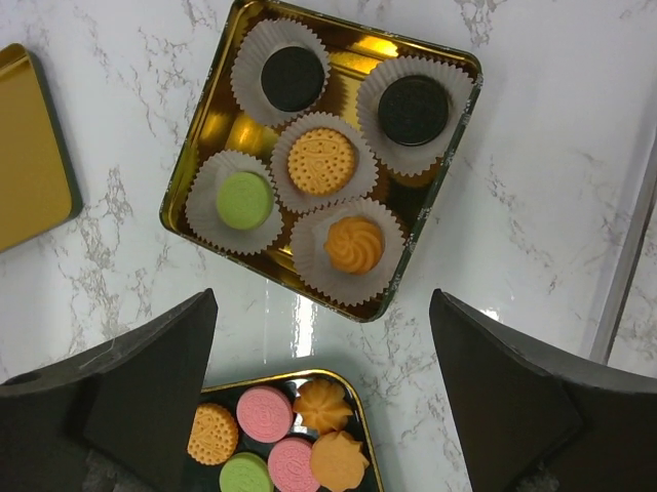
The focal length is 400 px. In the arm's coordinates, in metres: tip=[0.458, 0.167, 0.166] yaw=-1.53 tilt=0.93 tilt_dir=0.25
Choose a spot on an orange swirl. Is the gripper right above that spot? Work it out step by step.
Orange swirl: pixel (354, 241)
Going straight down, the gripper lands at: (373, 284)
Gap right in the picture ~ -0.014 m
Gap up in the picture ~ 0.029 m
Picture right, in the arm's axes = (cos(yaw), sin(yaw)) = (cos(-1.53), sin(-1.53)) = (0.041, -0.999)
Picture up, in the arm's axes = (-sin(yaw), cos(yaw)) = (0.999, 0.041)
Move = gap right * picture right + gap up * picture up = -0.014 * (0.041, -0.999) + 0.029 * (0.999, 0.041) = (0.028, 0.015) m
Goal = tip + move = (0.458, 0.167) + (0.028, 0.015) = (0.486, 0.182) m
Distance to move = sqrt(0.028**2 + 0.015**2) = 0.032 m
Lined up (within 0.02 m)? 0.032 >= 0.02, so no
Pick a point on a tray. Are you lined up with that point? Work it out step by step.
Tray: pixel (220, 127)
Going straight down, the gripper lands at: (373, 284)
Gap right in the picture ~ -0.114 m
Gap up in the picture ~ 0.116 m
Picture right, in the arm's axes = (cos(yaw), sin(yaw)) = (cos(-1.53), sin(-1.53)) = (0.041, -0.999)
Picture up, in the arm's axes = (-sin(yaw), cos(yaw)) = (0.999, 0.041)
Move = gap right * picture right + gap up * picture up = -0.114 * (0.041, -0.999) + 0.116 * (0.999, 0.041) = (0.111, 0.119) m
Goal = tip + move = (0.458, 0.167) + (0.111, 0.119) = (0.569, 0.286) m
Distance to move = sqrt(0.111**2 + 0.119**2) = 0.163 m
Lined up (within 0.02 m)? 0.163 >= 0.02, so no
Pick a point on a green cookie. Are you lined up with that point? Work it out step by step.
Green cookie: pixel (244, 197)
Going straight down, the gripper lands at: (373, 284)
Gap right in the picture ~ -0.099 m
Gap up in the picture ~ 0.064 m
Picture right, in the arm's axes = (cos(yaw), sin(yaw)) = (cos(-1.53), sin(-1.53)) = (0.041, -0.999)
Picture up, in the arm's axes = (-sin(yaw), cos(yaw)) = (0.999, 0.041)
Move = gap right * picture right + gap up * picture up = -0.099 * (0.041, -0.999) + 0.064 * (0.999, 0.041) = (0.060, 0.102) m
Goal = tip + move = (0.458, 0.167) + (0.060, 0.102) = (0.518, 0.269) m
Distance to move = sqrt(0.060**2 + 0.102**2) = 0.118 m
Lined up (within 0.02 m)? 0.118 >= 0.02, so no
